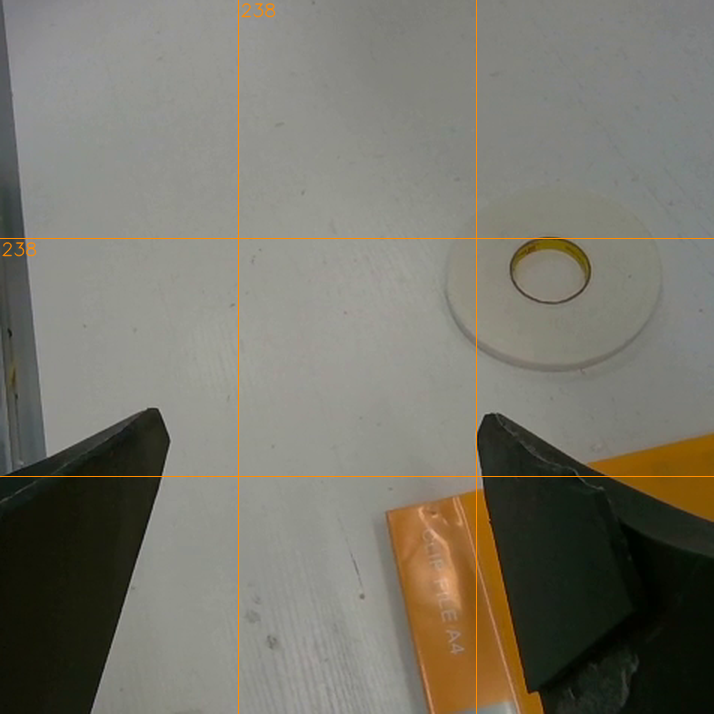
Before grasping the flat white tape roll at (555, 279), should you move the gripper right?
yes
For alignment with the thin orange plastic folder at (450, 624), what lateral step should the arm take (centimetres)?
right by 5 centimetres
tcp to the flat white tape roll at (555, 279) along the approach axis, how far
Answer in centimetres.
~16 centimetres
